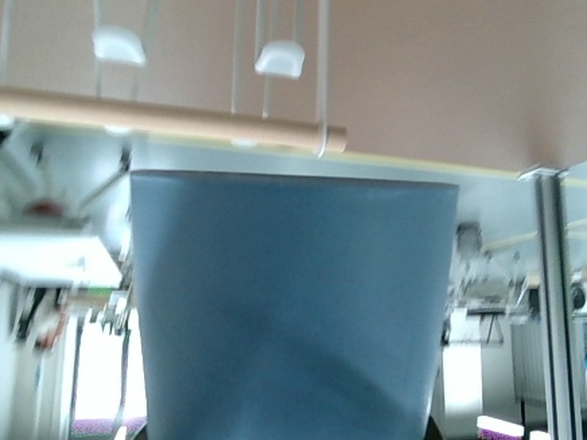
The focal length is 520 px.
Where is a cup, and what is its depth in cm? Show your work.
Location: (296, 353)
Opposite edges: (143, 360), (435, 366)
Span in pixels = sqrt((435 - 143)**2 + (366 - 360)**2) = 292 px
Actual span ~ 6.5 cm
Depth = focal length * actual span / span in pixels = 520 * 6.5 / 292 = 11.6 cm
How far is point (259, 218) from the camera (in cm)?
10.0
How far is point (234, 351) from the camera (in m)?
0.11
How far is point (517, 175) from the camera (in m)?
0.94
